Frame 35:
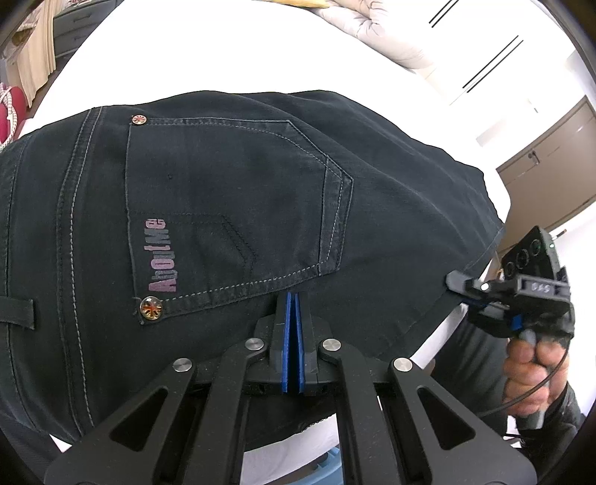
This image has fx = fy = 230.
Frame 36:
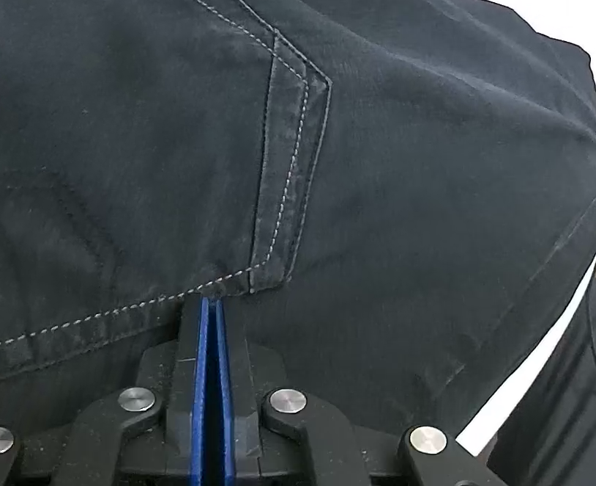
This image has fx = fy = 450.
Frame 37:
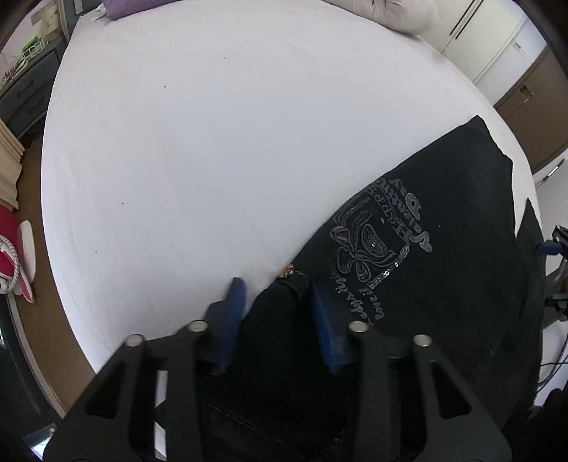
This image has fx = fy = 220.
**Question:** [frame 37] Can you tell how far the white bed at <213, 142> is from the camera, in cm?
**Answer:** 17.5

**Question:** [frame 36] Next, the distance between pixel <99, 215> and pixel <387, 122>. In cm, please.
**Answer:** 11.1

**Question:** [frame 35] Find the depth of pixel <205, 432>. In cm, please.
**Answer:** 3.9

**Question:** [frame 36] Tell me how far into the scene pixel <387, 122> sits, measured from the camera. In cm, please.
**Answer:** 17.0

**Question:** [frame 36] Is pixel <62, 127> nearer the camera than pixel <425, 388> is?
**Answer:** Yes

